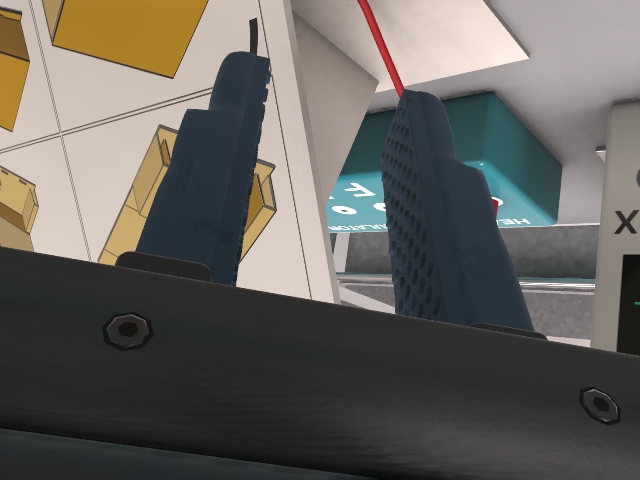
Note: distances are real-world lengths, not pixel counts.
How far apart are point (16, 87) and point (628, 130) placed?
0.991 feet

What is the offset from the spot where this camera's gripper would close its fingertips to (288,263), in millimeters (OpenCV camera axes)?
(-12, 39, 45)

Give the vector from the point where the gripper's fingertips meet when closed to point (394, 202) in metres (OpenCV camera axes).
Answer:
(0.014, 0.024, -0.019)

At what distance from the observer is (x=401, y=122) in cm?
14.1

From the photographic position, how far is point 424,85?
1.135 feet

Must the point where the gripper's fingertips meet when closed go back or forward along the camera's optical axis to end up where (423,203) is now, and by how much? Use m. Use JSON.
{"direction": "back", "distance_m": 0.037}

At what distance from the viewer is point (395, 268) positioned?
0.404 ft

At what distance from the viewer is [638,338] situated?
0.284 metres

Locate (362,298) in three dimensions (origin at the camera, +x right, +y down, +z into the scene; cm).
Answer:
(14.6, 20.1, 210.7)

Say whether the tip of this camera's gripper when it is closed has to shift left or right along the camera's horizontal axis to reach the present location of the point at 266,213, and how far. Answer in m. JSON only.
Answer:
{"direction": "left", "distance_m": 0.019}

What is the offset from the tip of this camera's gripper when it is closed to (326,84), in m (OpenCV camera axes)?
(0.001, -0.047, 0.162)

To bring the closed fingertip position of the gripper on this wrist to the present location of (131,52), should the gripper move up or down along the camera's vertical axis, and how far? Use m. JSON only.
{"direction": "up", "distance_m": 0.036}

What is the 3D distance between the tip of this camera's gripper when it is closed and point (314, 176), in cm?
3.4

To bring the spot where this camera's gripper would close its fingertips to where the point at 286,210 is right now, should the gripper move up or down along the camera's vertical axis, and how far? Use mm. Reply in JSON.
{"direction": "down", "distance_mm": 23}

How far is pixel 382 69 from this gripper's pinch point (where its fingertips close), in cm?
19.5

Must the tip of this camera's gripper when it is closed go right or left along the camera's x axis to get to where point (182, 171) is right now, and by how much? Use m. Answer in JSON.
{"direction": "left", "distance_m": 0.025}

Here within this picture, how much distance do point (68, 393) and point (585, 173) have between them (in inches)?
16.76

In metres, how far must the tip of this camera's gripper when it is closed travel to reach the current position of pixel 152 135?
0.100

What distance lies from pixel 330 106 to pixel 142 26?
0.119 meters

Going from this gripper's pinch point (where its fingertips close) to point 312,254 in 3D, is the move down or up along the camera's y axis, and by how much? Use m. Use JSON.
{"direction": "down", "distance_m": 0.036}
